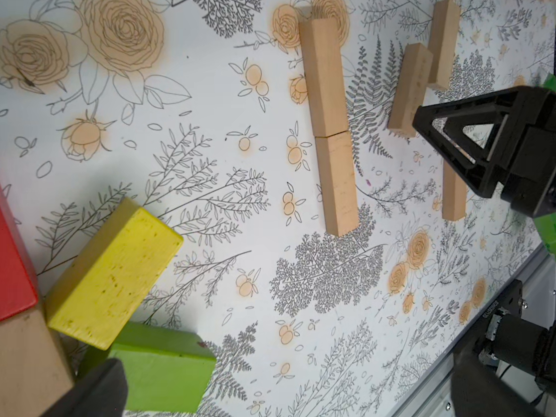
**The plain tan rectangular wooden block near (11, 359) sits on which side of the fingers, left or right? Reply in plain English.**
For the plain tan rectangular wooden block near (11, 359), it's left.

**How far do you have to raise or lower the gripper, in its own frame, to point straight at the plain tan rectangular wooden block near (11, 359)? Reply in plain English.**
The up/down offset of the plain tan rectangular wooden block near (11, 359) from the tool axis, in the gripper's frame, is 3.2 centimeters down.

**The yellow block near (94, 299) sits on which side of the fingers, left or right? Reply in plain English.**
For the yellow block near (94, 299), it's left.

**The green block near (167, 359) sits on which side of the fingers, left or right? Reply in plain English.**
For the green block near (167, 359), it's left.

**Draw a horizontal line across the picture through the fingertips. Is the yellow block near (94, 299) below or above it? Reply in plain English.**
The yellow block near (94, 299) appears above the fingertips in the picture.

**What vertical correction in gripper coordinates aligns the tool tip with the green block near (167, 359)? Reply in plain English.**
For the arm to point straight at the green block near (167, 359), its up/down shift in the gripper's frame is 6.7 centimeters down.

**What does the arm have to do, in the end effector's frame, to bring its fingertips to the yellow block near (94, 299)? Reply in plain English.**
In the end effector's own frame, reaching the yellow block near (94, 299) takes a move of 8.4 centimeters left, 2.3 centimeters down and 4.9 centimeters forward.

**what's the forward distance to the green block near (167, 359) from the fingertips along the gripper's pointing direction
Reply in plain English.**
The green block near (167, 359) is 5.4 centimeters ahead.

